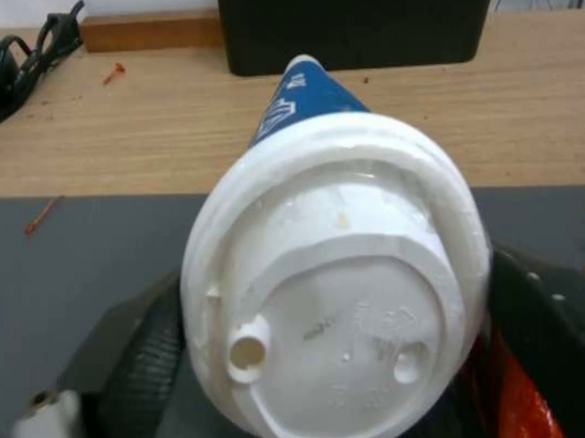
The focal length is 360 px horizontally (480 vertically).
Need to know if the spot at (559, 241) is further from the camera than the spot at (428, 103).
1. Yes
2. No
Answer: 2.
From this vantage point, how far off is the spot at (527, 414)?
1. 203 mm
2. 102 mm
3. 402 mm
4. 51 mm
Answer: 2.
quick check: the spot at (225, 153) or the spot at (125, 263) closer to cam?
1. the spot at (125, 263)
2. the spot at (225, 153)
Answer: 1.
Report the depth value at the spot at (87, 392).
1. 40 mm
2. 22 mm
3. 73 mm
Answer: 3.
How far away does the spot at (515, 77) sit from the point where this was shot?
1. 298 mm
2. 885 mm
3. 514 mm
Answer: 1.
Find the real distance, not the image one, between the spot at (428, 103) and the spot at (87, 392).
1. 838 mm
2. 395 mm
3. 271 mm
4. 575 mm
Answer: 3.
